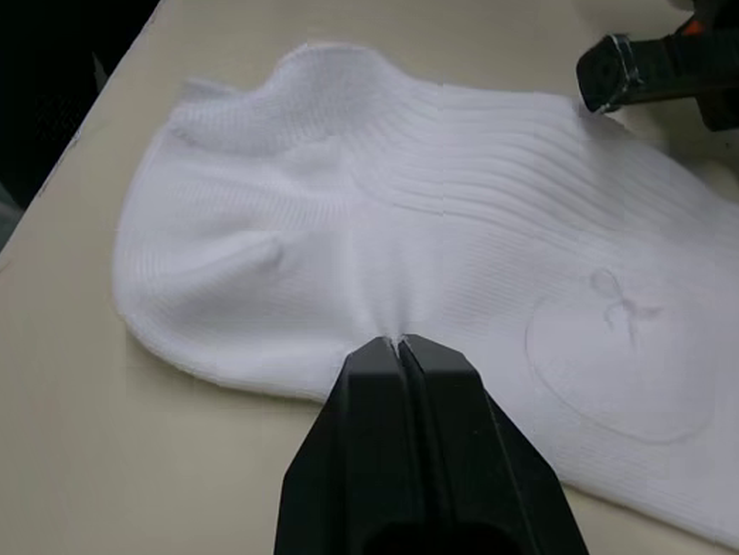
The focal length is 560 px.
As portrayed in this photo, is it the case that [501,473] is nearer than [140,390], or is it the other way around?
[501,473]

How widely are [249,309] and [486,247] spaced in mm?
54

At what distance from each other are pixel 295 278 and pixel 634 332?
0.073 metres

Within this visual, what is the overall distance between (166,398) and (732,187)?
0.494 ft

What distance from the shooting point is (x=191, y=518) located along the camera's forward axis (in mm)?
87

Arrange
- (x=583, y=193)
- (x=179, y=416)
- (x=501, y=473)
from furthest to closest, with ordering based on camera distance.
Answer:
(x=583, y=193) > (x=179, y=416) > (x=501, y=473)

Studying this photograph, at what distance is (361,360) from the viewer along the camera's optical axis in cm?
7.6

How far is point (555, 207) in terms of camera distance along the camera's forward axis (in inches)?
5.04

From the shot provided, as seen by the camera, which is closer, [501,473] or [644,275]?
[501,473]

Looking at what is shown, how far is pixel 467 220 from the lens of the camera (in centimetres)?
12.7

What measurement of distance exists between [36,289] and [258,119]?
0.062m

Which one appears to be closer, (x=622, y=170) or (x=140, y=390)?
(x=140, y=390)

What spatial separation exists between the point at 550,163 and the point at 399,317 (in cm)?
5.2

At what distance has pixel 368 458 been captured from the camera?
0.061 m

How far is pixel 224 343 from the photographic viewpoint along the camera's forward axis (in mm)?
101

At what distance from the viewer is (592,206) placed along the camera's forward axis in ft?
0.425

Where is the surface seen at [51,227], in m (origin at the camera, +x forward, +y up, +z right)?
(0.111, 0.010, -0.065)

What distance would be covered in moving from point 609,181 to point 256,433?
0.316 ft

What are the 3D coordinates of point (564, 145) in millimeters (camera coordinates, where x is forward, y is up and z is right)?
(127, 30, 44)

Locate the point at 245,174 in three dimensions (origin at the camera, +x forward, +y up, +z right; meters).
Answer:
(0.126, 0.023, -0.028)

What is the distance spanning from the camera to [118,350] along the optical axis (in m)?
0.098

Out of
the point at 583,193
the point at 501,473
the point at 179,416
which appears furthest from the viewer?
the point at 583,193

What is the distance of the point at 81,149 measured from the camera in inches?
4.89
